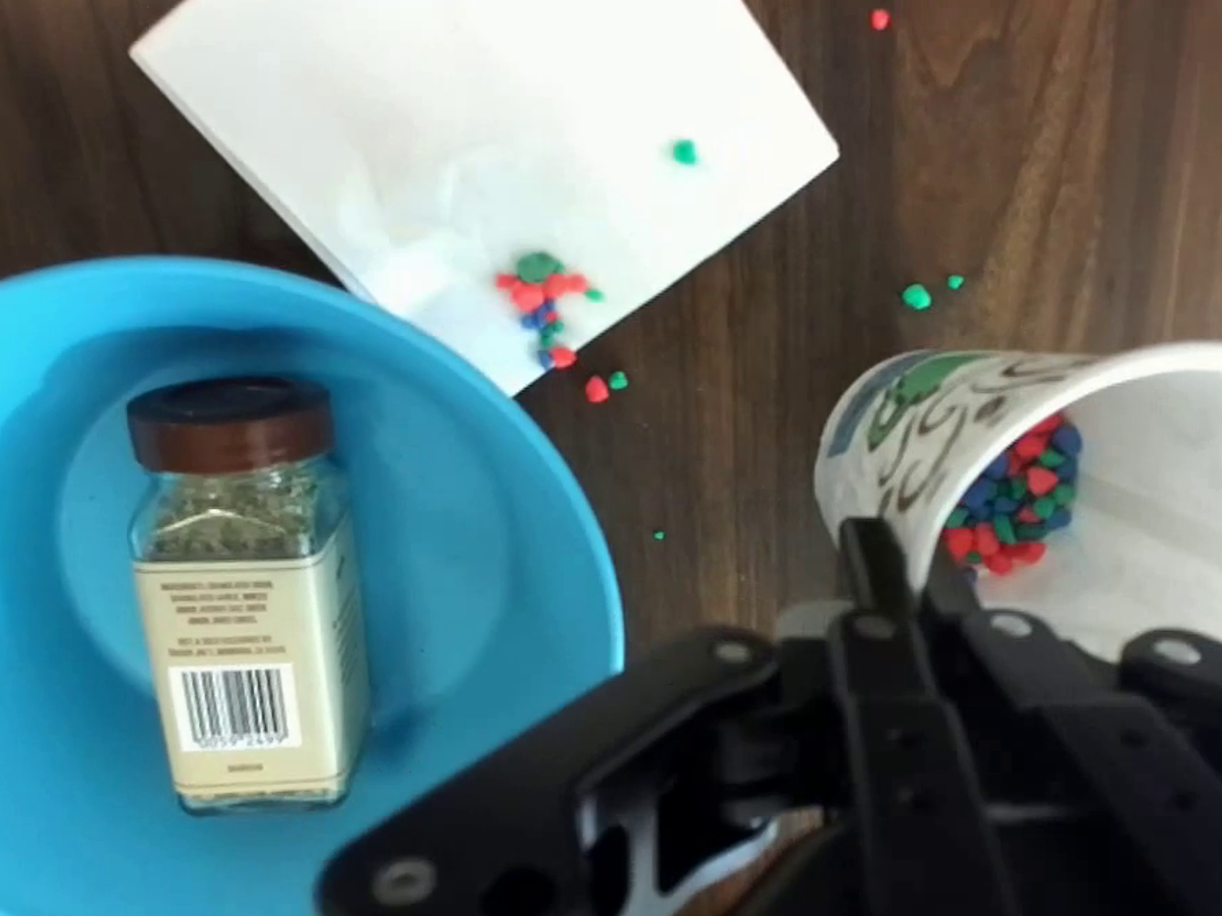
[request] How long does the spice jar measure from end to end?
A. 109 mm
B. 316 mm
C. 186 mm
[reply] A. 109 mm
